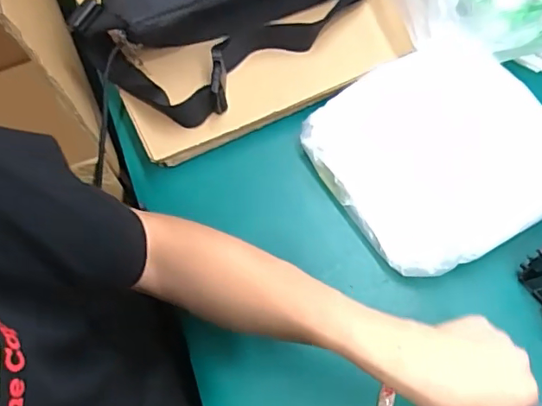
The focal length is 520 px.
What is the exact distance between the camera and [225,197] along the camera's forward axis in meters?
0.592

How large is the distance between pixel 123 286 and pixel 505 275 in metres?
0.377

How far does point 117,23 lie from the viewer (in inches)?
21.33

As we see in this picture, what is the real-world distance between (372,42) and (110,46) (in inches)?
11.35

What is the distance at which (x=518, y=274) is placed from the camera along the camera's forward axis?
51.5 cm

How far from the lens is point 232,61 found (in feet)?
2.010

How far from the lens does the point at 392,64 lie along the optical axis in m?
0.585

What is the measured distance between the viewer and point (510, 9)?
1.960 ft

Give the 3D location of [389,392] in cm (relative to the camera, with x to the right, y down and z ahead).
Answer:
(11.5, 18.3, 47.1)

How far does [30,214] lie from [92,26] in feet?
0.871

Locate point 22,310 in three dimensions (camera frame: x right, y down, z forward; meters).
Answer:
(-0.158, 0.071, 0.335)

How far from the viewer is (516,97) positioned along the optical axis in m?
0.566

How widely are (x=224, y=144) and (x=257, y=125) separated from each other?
42mm

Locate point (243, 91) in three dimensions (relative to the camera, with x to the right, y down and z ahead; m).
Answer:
(-0.028, -0.119, 0.604)

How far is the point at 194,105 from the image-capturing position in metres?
0.567

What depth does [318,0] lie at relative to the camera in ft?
2.059

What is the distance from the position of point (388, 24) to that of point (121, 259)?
45.1cm

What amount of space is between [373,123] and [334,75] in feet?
0.238
